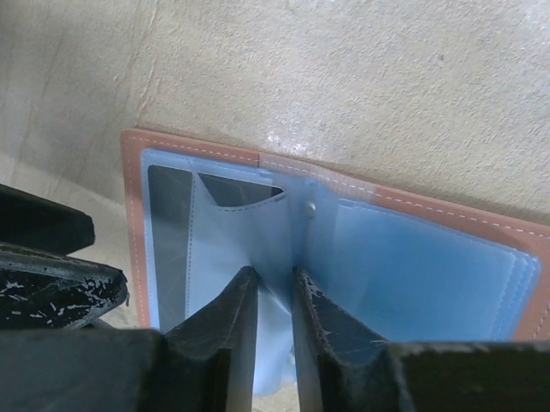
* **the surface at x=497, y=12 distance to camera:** 98 mm
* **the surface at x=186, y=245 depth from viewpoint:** 164 mm
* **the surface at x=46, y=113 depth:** 172 mm
